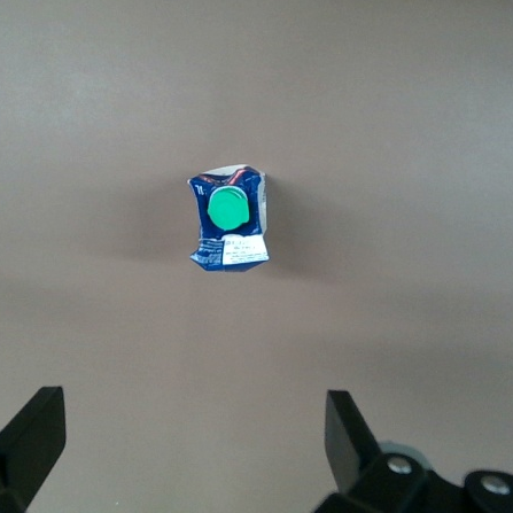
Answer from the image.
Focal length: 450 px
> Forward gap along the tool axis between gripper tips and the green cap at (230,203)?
7.4 inches
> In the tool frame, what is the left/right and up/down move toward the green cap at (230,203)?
0.5 inches to the right, then 2.6 inches up
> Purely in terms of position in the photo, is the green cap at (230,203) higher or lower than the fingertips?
higher
